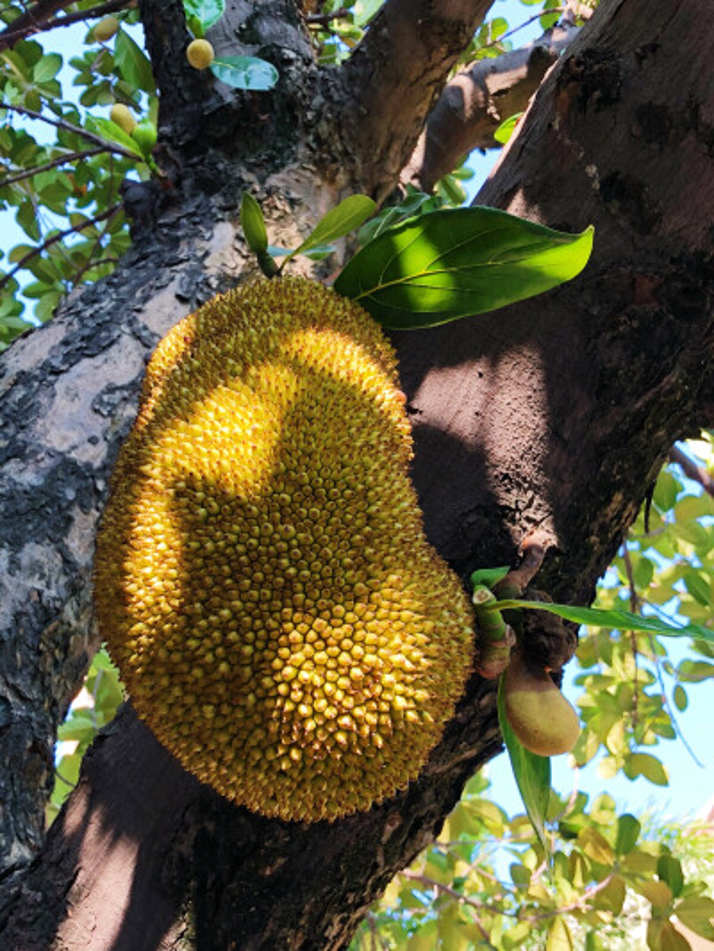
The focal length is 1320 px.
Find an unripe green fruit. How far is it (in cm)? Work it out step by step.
Location: (538, 711)
Opposite edges: (511, 659), (563, 752)
Apparent size = √((563 − 511)² + (752 − 659)²) = 107 px
Actual size ≈ 5.3 cm
Distance from the camera = focal length × actual size ÷ apparent size = 1320 × 5.3 ÷ 107 = 65.4 cm
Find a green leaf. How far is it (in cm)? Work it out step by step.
Location: (459, 266)
Opposite edges: (334, 286), (591, 245)
Apparent size = √((591 − 334)² + (286 − 245)²) = 260 px
Actual size ≈ 13.8 cm
Distance from the camera = focal length × actual size ÷ apparent size = 1320 × 13.8 ÷ 260 = 70.1 cm
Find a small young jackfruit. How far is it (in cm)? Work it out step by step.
Location: (282, 557)
Opposite edges: (245, 289), (315, 819)
Apparent size = √((315 − 245)² + (819 − 289)²) = 535 px
Actual size ≈ 26.3 cm
Distance from the camera = focal length × actual size ÷ apparent size = 1320 × 26.3 ÷ 535 = 64.9 cm
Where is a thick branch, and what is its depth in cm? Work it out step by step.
Location: (481, 106)
Opposite edges: (404, 181), (575, 27)
Apparent size = √((575 − 404)² + (181 − 27)²) = 230 px
Actual size ≈ 20.4 cm
Distance from the camera = focal length × actual size ÷ apparent size = 1320 × 20.4 ÷ 230 = 117.1 cm
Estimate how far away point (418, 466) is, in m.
0.708
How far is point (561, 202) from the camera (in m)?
0.728
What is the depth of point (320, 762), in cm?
62.2
